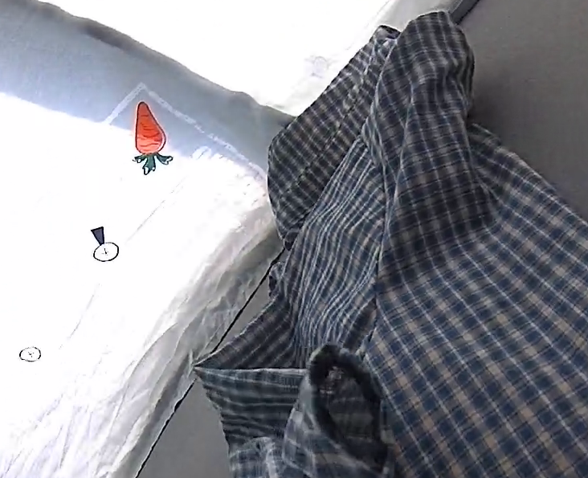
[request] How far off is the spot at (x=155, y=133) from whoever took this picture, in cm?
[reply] Its depth is about 54.4 cm.
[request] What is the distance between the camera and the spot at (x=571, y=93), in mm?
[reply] Looks like 304 mm.
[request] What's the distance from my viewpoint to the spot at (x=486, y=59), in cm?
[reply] Close to 39.7 cm.
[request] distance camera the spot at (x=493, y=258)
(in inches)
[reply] 10.9 in or so.
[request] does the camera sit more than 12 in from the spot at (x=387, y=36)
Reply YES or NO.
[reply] YES
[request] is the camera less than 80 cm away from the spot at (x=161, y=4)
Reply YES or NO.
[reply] YES
